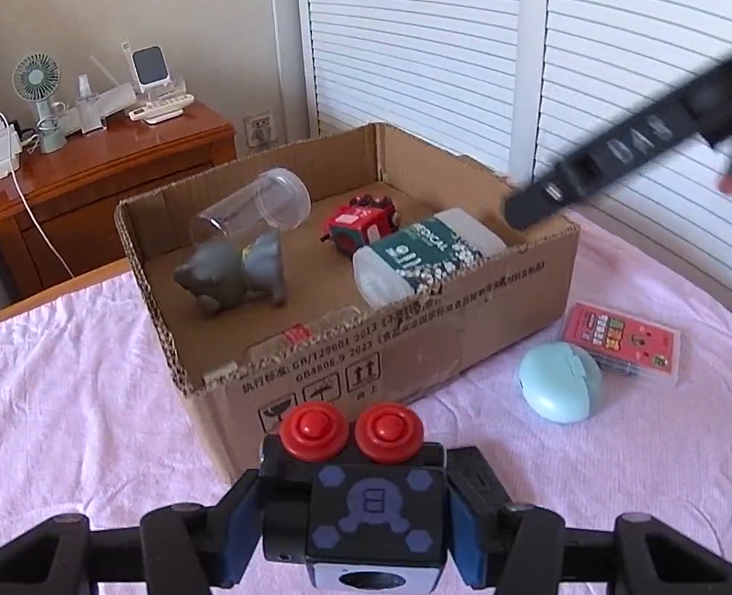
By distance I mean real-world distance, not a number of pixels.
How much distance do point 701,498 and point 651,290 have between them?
7.42 inches

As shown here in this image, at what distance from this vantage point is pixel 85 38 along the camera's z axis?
1002 millimetres

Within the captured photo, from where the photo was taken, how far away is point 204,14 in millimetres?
1140

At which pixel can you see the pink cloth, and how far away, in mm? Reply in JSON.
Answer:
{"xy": [70, 433], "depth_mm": 300}

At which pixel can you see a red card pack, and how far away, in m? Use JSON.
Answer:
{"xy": [625, 342], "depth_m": 0.331}

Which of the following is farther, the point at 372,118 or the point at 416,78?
the point at 372,118

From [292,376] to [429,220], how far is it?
16.1 centimetres

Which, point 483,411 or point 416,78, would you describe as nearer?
point 483,411

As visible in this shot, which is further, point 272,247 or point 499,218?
point 499,218

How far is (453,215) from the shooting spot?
361 mm

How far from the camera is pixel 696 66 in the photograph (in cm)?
47.2

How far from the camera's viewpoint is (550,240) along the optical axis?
0.30 meters

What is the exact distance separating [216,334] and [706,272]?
554 mm

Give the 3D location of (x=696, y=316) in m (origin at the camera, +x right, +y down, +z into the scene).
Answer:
(0.253, 0.008, 0.358)

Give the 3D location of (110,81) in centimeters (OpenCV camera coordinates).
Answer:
(-58.4, -51.7, 108.7)

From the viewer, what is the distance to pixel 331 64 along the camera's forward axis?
121.7 centimetres

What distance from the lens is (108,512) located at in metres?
0.25

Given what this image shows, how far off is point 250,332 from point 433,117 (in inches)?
29.78

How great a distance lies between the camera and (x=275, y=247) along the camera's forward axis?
0.35 m
